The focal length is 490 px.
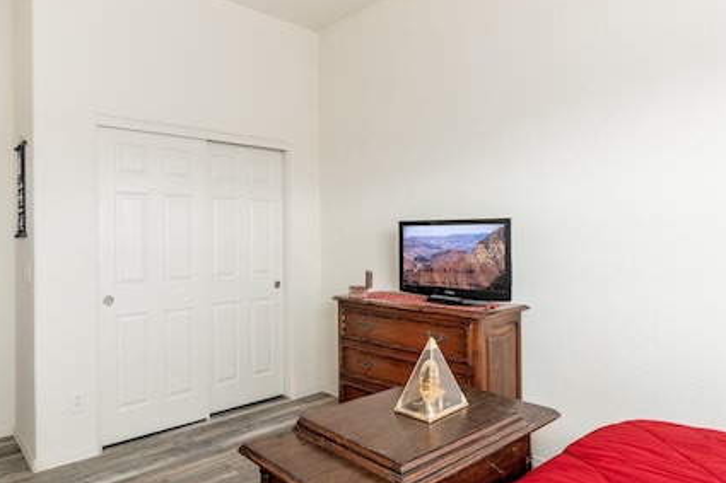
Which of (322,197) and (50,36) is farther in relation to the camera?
(322,197)

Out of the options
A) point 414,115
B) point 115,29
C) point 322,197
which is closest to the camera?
point 115,29

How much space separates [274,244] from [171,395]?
139 cm

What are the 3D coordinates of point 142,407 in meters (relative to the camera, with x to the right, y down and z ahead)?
(-1.48, 1.11, 3.15)

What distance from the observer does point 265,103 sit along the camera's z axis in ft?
12.6

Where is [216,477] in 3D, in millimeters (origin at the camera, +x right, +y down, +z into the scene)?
(-824, 1307, 2667)

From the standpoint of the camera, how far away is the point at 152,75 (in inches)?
125

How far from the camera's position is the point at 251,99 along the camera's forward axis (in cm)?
376

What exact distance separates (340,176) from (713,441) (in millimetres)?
2977

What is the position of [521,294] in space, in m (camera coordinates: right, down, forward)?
(0.90, 0.31, 2.99)

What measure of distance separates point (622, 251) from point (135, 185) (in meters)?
2.88

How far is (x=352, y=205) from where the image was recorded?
13.0 feet

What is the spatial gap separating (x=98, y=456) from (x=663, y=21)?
12.6 feet

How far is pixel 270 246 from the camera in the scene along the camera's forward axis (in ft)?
13.0

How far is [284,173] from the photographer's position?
13.3ft

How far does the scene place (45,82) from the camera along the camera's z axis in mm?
2691

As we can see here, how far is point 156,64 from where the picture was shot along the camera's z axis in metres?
3.19

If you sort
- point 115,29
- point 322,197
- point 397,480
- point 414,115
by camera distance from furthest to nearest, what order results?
point 322,197 → point 414,115 → point 115,29 → point 397,480

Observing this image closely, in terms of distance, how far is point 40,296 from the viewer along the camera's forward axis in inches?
105

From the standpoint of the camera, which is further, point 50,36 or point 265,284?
point 265,284

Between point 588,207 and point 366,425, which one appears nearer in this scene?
point 366,425

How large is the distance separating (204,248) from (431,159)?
1735 millimetres

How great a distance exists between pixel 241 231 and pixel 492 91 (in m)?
2.05
